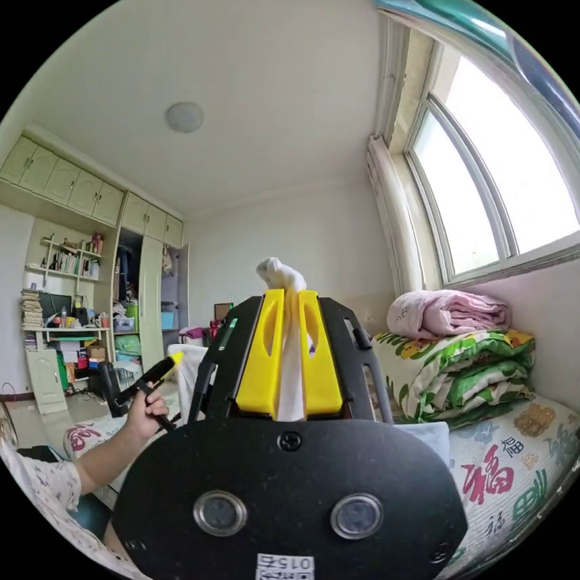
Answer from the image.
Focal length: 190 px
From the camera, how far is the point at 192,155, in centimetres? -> 230
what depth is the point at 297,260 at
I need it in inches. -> 131
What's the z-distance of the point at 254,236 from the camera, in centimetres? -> 357
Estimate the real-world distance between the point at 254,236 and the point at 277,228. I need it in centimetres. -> 48
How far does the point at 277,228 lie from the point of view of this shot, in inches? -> 137
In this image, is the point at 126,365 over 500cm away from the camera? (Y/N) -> N
